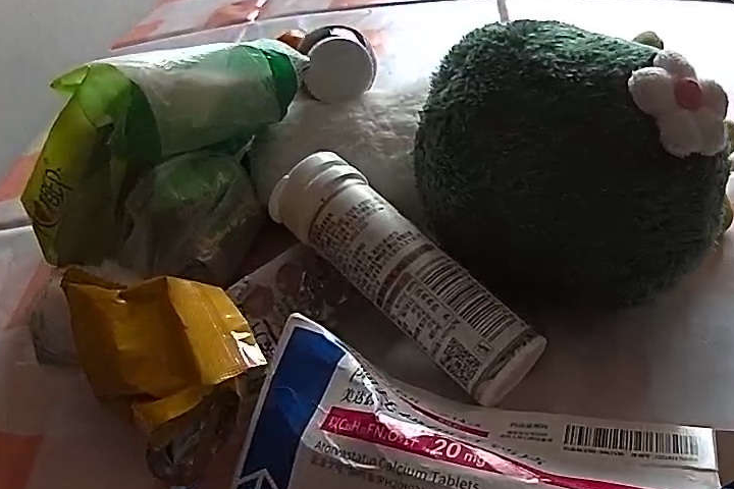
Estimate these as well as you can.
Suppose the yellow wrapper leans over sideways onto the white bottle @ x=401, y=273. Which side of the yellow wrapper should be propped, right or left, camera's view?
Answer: right
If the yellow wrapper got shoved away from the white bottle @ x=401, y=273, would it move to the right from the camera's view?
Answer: no
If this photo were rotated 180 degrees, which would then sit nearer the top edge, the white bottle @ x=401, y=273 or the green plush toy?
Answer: the white bottle
